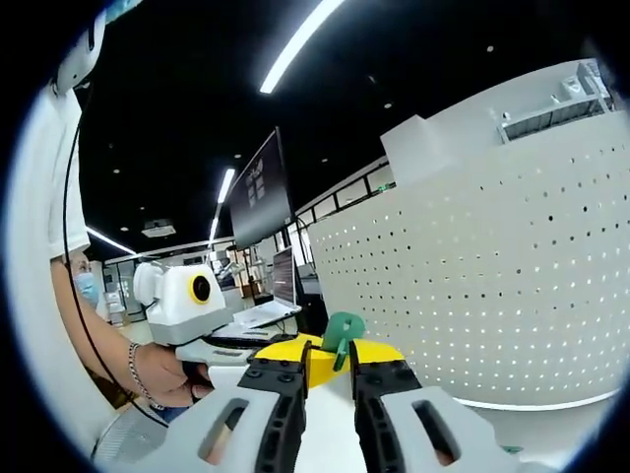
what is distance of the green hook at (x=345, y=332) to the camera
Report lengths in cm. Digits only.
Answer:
11.6
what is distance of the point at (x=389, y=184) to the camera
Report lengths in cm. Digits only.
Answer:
353.1
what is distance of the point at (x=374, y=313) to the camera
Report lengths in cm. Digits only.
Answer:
36.6
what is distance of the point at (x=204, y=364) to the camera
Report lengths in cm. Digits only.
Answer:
11.2
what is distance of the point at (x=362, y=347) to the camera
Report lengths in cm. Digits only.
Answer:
9.8
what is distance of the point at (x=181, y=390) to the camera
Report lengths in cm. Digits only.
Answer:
12.1
